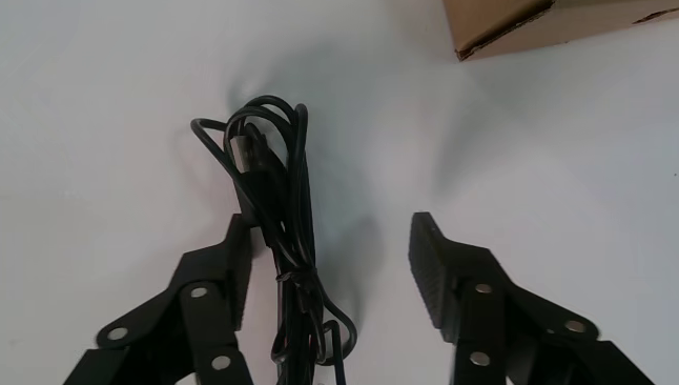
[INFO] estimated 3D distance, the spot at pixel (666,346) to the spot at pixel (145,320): 0.253 m
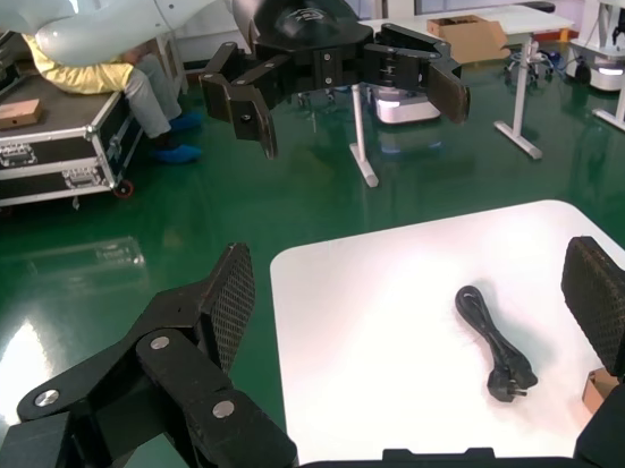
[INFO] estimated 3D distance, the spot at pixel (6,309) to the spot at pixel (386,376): 1.947 m
